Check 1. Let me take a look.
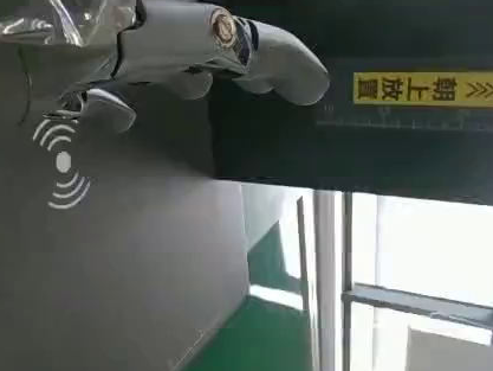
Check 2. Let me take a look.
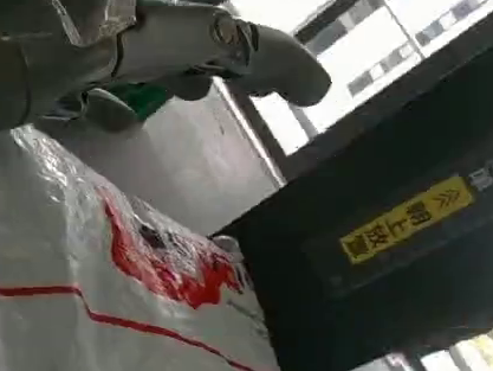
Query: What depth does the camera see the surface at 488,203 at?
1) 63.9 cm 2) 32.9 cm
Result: 2)
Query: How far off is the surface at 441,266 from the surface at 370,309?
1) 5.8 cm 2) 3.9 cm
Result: 1)
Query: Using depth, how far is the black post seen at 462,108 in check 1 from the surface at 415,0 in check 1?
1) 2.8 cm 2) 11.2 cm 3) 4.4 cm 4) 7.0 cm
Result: 4)
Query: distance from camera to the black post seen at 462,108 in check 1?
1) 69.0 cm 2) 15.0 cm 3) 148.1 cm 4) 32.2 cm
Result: 4)
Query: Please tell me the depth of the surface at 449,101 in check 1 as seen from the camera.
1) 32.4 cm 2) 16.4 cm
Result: 1)
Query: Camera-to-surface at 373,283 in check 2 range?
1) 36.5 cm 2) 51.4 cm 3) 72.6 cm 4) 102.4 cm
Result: 1)
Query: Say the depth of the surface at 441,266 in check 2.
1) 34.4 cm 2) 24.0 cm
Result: 1)
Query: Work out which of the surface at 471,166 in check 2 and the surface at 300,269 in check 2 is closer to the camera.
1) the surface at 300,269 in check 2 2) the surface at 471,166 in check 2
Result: 2)
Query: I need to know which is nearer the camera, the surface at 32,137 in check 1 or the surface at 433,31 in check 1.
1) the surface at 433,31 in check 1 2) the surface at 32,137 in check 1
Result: 2)
